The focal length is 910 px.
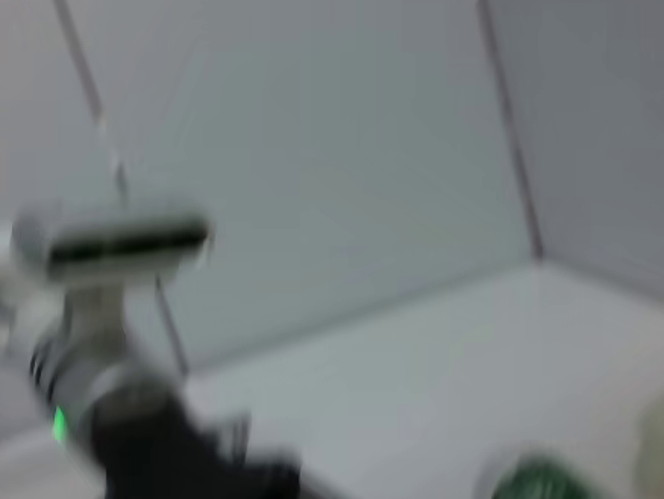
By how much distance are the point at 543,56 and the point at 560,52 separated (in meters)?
0.031

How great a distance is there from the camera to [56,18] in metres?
0.804

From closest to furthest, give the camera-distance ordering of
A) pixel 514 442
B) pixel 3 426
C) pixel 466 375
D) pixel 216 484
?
pixel 216 484 < pixel 514 442 < pixel 466 375 < pixel 3 426

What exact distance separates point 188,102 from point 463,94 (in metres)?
0.283

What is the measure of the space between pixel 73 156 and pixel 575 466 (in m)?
0.509

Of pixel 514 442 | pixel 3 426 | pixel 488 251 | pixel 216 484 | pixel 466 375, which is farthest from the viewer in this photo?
pixel 488 251

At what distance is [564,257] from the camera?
3.150 ft

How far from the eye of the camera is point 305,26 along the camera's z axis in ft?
2.873

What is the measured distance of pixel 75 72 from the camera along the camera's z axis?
0.817 metres

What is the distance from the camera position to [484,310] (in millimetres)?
866

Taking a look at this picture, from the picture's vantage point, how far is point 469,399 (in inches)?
27.57

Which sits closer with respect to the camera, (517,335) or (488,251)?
(517,335)

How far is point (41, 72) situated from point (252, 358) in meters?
0.329

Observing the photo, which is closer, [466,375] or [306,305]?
[466,375]

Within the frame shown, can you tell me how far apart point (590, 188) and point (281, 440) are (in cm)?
38.2

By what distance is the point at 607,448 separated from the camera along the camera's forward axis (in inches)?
23.35

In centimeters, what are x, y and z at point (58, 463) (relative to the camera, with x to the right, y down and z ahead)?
(-22.6, 17.7, 76.5)

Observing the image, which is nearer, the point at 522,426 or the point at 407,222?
the point at 522,426

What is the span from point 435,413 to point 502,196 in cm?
35.3

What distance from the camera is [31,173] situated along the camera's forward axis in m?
0.822

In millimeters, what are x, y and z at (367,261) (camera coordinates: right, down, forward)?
(37, 12, 943)

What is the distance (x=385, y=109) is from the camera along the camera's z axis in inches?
36.13

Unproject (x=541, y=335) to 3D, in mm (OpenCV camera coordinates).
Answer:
(176, 72, 780)
